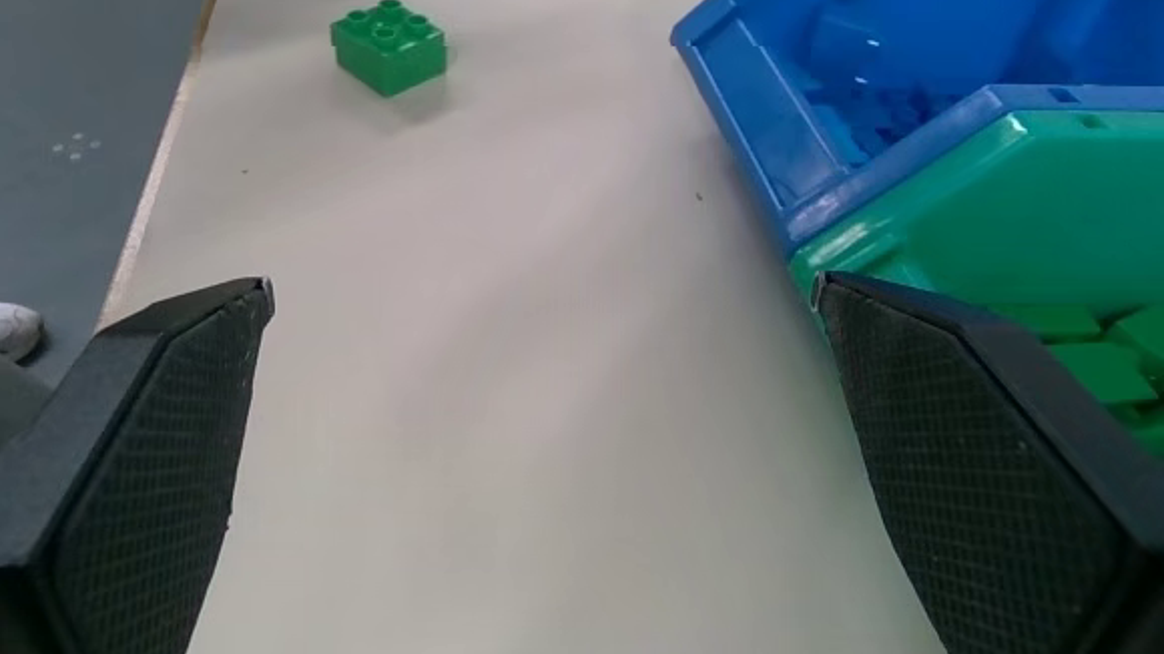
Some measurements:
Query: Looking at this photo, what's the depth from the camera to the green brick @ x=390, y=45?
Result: 29.2 cm
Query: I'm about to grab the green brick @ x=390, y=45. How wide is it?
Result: 4.1 cm
